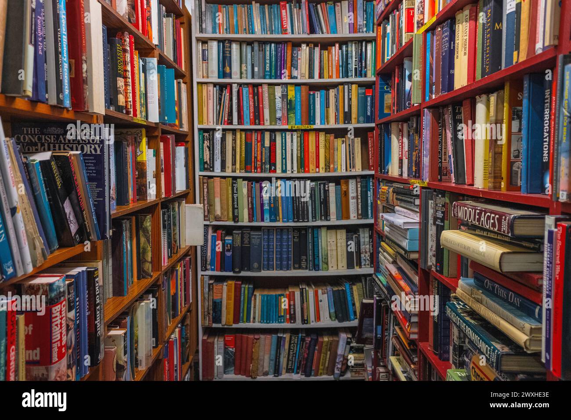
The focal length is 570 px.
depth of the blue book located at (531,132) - 119.6 centimetres.
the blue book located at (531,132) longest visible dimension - 25.1 centimetres.
